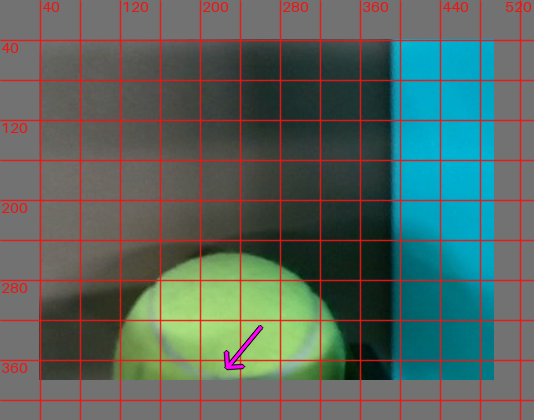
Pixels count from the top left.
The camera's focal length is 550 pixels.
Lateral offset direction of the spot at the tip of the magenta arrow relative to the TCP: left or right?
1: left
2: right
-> 2
